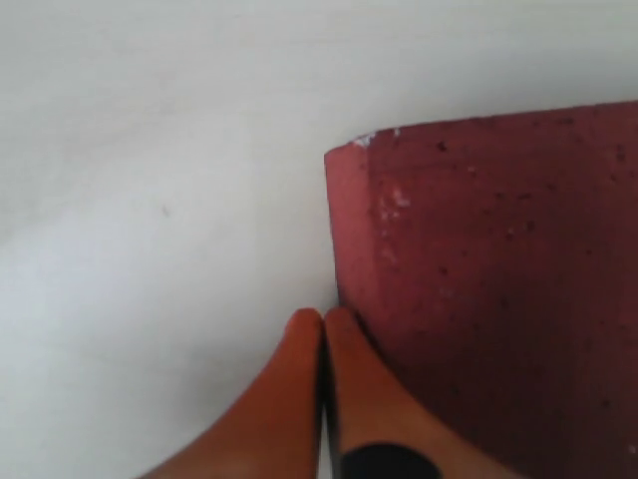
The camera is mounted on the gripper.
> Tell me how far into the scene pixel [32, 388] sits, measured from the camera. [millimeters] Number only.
134
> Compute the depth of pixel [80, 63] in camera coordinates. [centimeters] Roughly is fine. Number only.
14
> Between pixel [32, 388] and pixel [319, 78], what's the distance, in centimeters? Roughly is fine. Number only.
12
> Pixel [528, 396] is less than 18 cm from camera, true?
Yes.
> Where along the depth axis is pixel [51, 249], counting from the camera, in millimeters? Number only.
135
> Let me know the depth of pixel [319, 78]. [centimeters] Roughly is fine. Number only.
15
